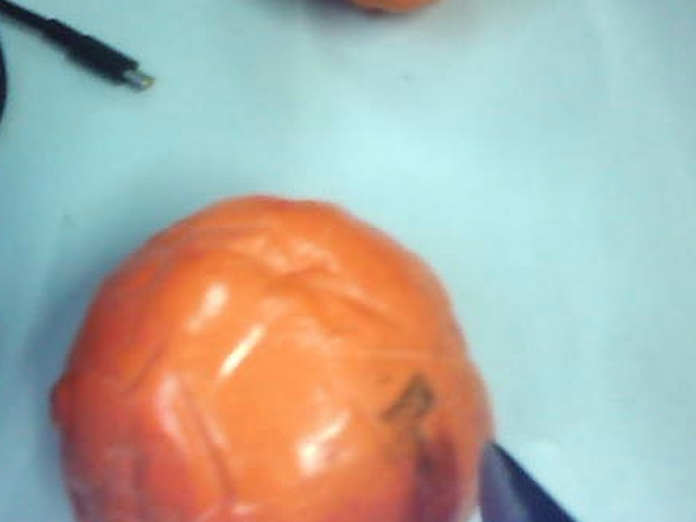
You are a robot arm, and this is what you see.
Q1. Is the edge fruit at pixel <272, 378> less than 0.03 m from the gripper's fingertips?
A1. yes

